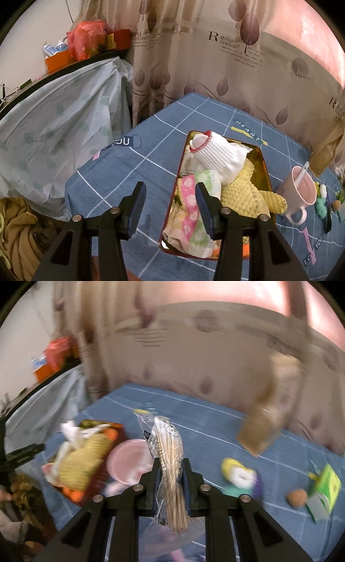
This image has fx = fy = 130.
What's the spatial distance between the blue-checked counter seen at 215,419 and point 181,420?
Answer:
Approx. 10.7 centimetres.
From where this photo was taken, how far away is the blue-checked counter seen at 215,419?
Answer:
Approx. 39.4 centimetres.
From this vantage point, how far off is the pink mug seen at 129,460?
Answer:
Approx. 24.8 centimetres.
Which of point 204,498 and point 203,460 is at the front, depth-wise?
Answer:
Point 204,498.
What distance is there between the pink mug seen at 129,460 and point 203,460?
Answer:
Approx. 16.3 centimetres.
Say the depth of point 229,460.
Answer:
Approx. 26.8 centimetres.
